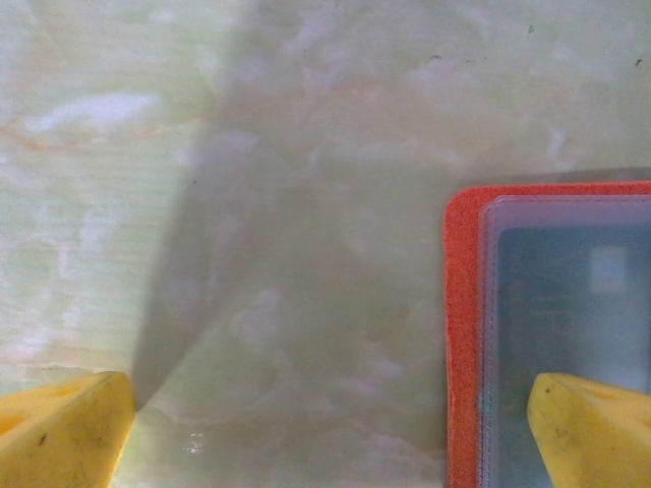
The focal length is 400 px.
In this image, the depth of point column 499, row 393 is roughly 9.8 cm.
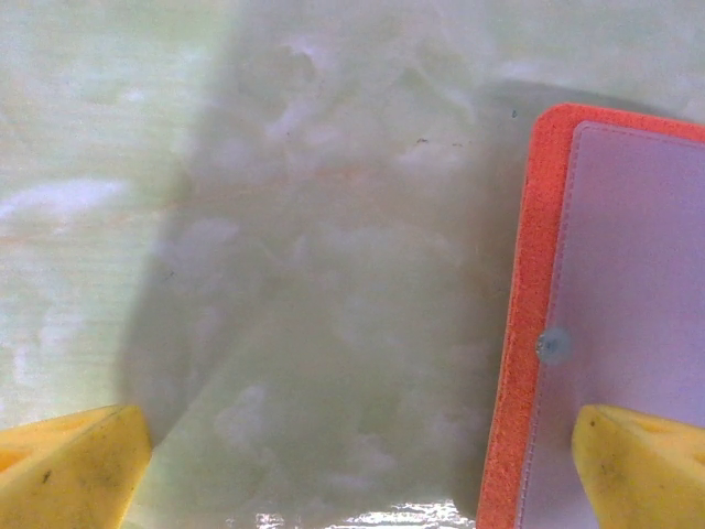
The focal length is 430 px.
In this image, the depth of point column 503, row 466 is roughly 9.9 cm.
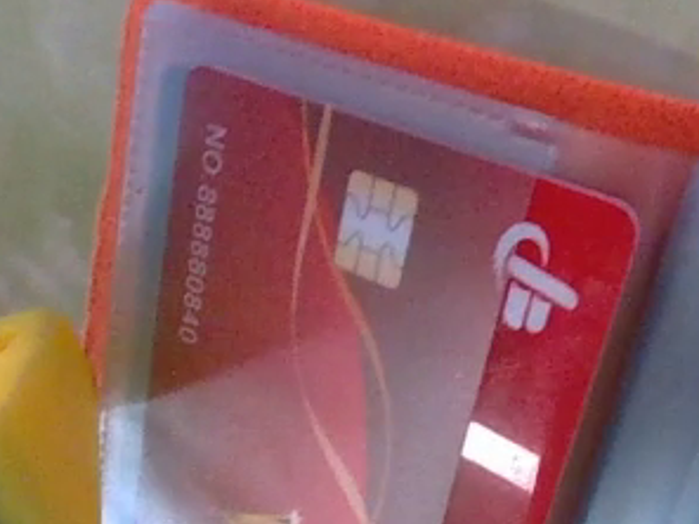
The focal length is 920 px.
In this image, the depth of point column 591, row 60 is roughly 9.3 cm.
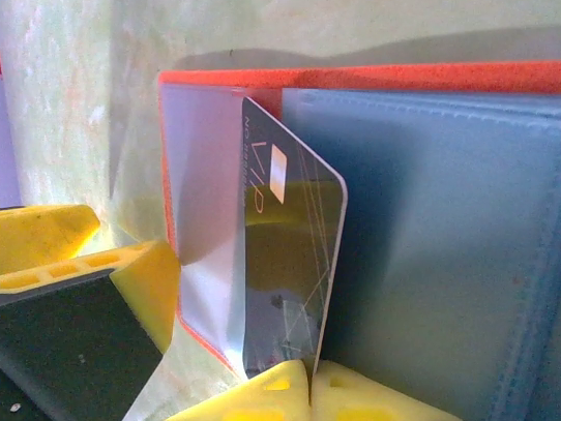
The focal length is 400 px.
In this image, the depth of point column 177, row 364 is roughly 18.9 cm.
